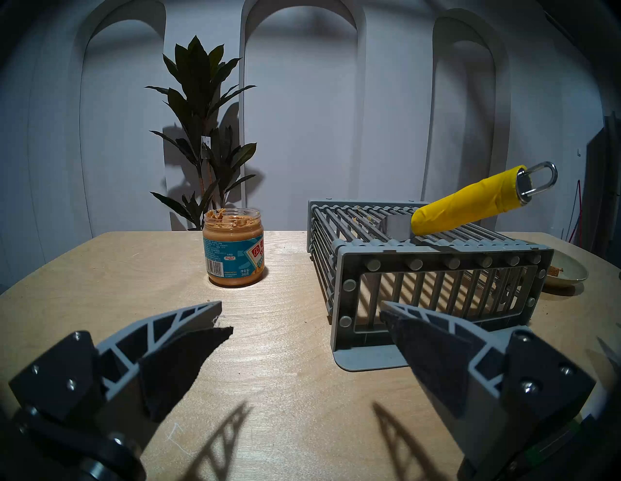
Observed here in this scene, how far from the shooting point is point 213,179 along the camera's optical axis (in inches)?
56.41

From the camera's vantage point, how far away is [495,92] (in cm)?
165.6

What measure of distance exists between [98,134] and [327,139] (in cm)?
168.0

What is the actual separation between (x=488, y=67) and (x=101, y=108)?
308.5 cm

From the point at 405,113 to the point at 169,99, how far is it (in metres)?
1.442

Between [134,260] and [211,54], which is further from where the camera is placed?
[211,54]

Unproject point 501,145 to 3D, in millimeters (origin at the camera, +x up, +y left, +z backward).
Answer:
(775, -1629, -1691)

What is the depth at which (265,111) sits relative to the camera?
157.6 cm

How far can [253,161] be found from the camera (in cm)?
167.6

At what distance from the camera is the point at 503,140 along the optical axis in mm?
1665

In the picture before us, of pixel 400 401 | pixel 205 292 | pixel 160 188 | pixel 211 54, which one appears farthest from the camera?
pixel 160 188

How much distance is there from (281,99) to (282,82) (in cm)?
11.3

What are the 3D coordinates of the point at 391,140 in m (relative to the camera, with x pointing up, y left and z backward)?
(0.674, -0.594, -1.557)

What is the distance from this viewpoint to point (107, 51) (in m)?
1.248

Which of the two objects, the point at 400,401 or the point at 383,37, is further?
the point at 383,37

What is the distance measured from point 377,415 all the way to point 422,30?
2070 mm

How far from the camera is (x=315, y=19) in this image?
4.577ft

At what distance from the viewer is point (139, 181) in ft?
5.224

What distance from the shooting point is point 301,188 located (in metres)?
1.780

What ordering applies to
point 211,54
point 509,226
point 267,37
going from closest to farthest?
point 211,54, point 267,37, point 509,226

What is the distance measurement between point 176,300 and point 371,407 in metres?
0.214

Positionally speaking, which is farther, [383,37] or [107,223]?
[107,223]

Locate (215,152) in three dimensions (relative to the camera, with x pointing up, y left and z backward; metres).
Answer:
(0.509, 0.531, -1.352)
